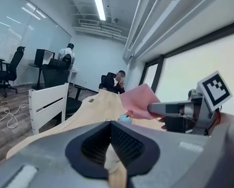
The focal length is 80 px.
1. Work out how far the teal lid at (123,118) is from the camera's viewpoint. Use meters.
0.182
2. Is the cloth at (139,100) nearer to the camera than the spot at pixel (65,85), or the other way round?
cloth at (139,100)
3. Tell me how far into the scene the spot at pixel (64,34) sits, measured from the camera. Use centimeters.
224.8
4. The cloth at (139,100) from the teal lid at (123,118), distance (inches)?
2.8
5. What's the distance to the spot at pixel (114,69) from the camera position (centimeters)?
330.8
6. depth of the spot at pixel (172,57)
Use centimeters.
117.5
